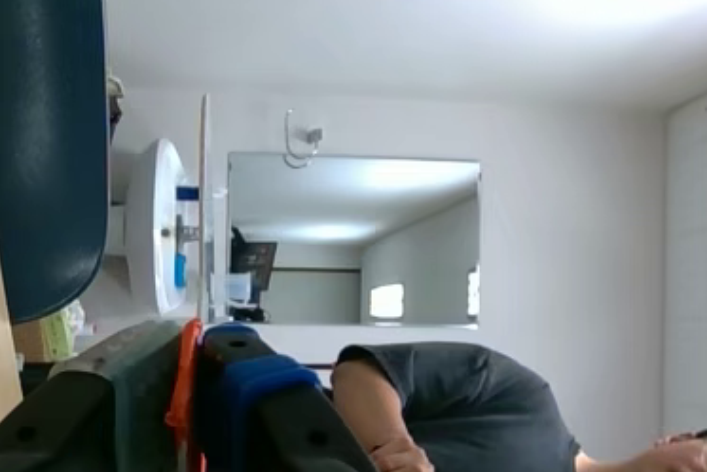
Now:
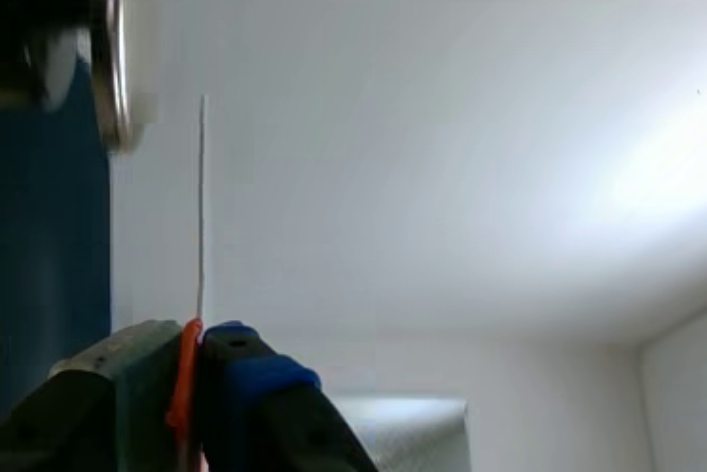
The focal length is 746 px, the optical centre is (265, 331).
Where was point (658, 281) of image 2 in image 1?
[701, 36]
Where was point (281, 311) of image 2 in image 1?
[289, 68]
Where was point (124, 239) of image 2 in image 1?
out of view
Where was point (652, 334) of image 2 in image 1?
[684, 97]
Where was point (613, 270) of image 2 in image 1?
[653, 22]
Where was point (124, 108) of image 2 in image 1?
out of view
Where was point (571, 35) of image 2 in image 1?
out of view
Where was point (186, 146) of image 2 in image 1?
out of view
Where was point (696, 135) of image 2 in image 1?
out of view
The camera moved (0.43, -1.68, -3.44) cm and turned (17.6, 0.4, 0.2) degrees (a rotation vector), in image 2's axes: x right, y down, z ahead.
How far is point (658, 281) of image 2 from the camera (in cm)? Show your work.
Same point in image 1: (701, 36)
Lens distortion: too large to triangulate
Estimated depth ≈ 222.2 cm
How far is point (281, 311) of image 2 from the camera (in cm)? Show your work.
Same point in image 1: (289, 68)
Lens distortion: small
Without the rotation = (289, 68) rotated by (-17.6, -0.4, -0.2) degrees = (282, 307)
Parallax in y = 307 − 311 = -4 px, too small to triangulate
Estimated depth ≈ 257.8 cm
